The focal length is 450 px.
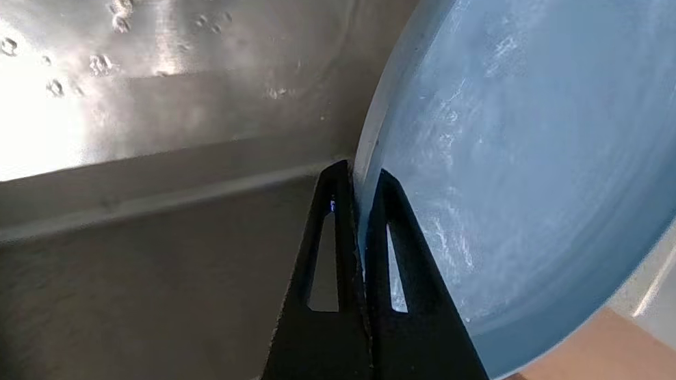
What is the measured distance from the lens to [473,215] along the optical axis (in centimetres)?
18.6

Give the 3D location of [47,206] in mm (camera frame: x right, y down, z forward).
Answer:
(-223, 12, 327)

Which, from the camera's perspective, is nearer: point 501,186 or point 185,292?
point 501,186

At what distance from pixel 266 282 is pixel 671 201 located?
0.881 feet

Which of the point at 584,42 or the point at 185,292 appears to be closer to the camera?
the point at 584,42

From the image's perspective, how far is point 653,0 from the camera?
0.172m

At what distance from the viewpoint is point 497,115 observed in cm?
16.5

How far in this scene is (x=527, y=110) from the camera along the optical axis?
17.2 centimetres

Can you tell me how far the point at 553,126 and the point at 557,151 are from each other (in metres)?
0.015

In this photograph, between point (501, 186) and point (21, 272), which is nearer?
point (501, 186)

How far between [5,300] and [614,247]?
1.241 feet

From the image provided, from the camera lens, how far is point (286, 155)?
0.438m

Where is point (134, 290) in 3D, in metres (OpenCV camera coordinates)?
(-0.153, 0.076, 0.324)

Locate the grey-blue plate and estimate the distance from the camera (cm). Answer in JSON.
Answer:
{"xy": [527, 151], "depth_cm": 18.4}

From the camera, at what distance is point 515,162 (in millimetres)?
183

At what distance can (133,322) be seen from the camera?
30.2 centimetres

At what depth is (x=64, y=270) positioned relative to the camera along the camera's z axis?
321mm

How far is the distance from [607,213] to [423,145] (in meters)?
0.136
